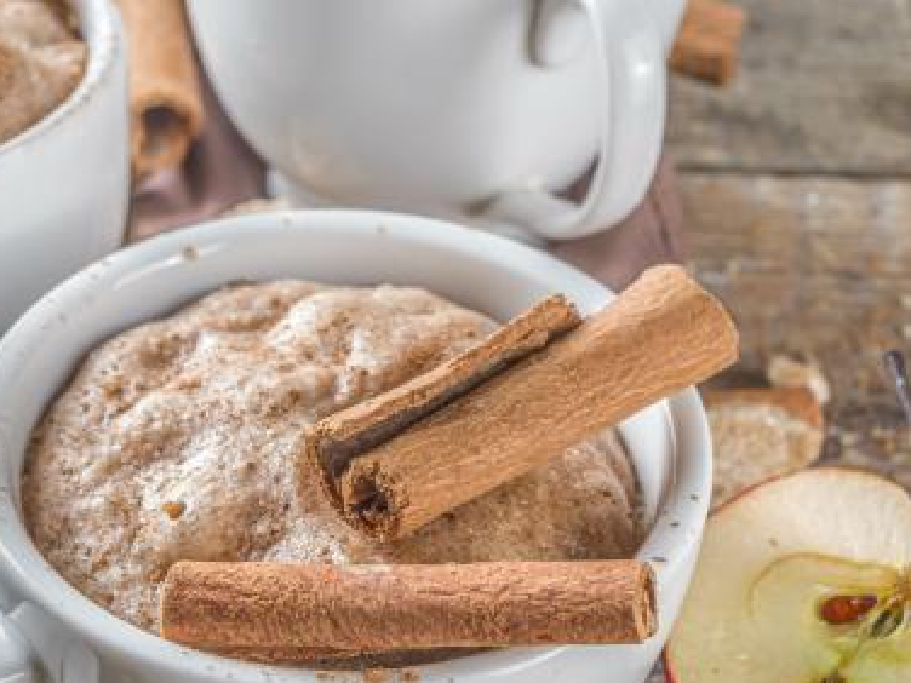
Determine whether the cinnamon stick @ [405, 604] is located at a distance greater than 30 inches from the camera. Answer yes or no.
no

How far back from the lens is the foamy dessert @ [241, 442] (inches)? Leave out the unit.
16.0

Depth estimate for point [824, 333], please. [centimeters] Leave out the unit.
51.2

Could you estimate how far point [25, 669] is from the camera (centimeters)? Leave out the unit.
39.2

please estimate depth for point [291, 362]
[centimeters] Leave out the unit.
41.6

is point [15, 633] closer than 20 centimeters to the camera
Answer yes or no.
no

